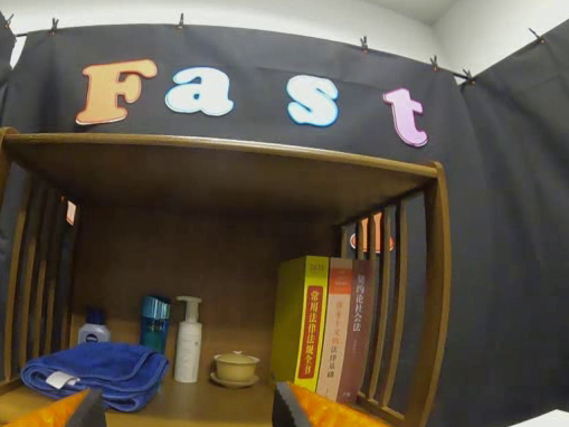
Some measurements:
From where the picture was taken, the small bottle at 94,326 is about 58 centimeters away.
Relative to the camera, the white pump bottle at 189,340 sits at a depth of 63 centimeters.
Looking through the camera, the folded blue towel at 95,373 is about 41 centimeters away.
